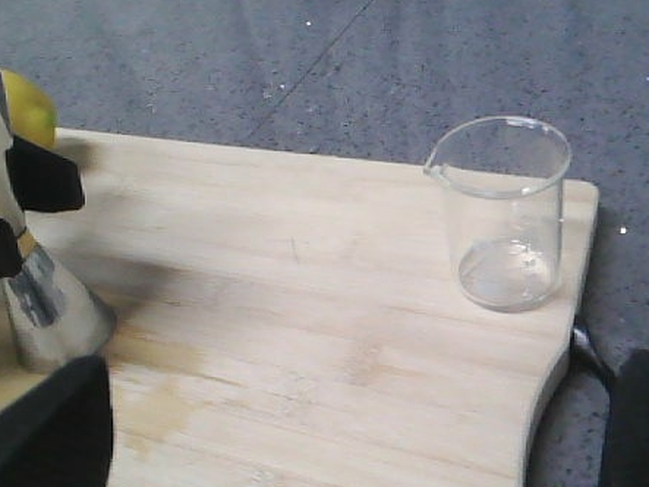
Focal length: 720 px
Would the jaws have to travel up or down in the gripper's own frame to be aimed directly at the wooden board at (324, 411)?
Down.
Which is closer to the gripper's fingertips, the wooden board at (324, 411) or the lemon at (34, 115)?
The wooden board.
